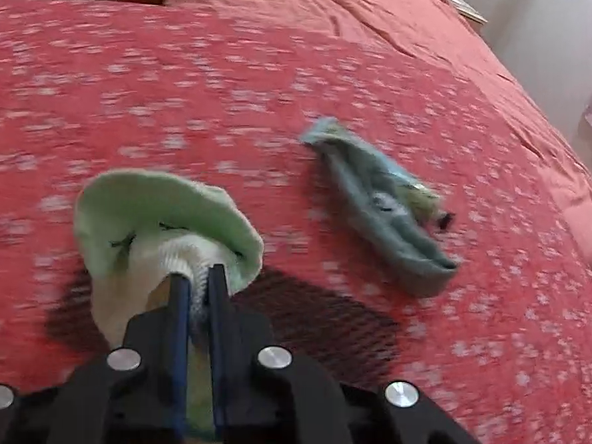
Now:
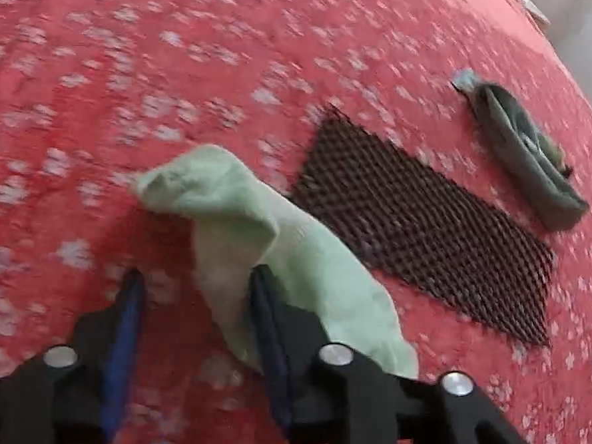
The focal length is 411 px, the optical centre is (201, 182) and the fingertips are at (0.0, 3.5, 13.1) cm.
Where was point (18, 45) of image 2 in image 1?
out of view
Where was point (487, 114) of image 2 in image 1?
[330, 176]
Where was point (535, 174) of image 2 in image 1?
[384, 240]
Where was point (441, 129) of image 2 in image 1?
[269, 202]
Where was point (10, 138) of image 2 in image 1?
out of view
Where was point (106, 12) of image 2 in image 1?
out of view
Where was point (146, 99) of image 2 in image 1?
out of view
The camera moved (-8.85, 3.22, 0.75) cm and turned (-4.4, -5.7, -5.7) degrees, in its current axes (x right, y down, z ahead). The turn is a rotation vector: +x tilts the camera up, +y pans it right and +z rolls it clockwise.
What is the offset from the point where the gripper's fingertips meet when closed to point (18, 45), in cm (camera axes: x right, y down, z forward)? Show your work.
Same point in image 1: out of view, so can't triangulate
Depth ≈ 19.7 cm
Right of the camera ≈ -9.9 cm
Down from the camera ≈ -7.4 cm
From the fingertips = (right, down, depth) − fingertips = (-9.9, -7.4, 19.7) − (0.0, 3.5, 13.1) = (-9.9, -10.9, 6.6) cm
Is that point where the fingertips would close? no
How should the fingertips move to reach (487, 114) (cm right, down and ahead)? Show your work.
Same point in image 1: (330, 176)
Lens distortion: too large to triangulate
Depth ≈ 22.1 cm
Right of the camera ≈ 19.0 cm
Down from the camera ≈ -4.5 cm
From the fingertips = (right, down, depth) − fingertips = (19.0, -4.5, 22.1) − (0.0, 3.5, 13.1) = (19.0, -8.0, 9.0) cm
Is that point where the fingertips would close? no
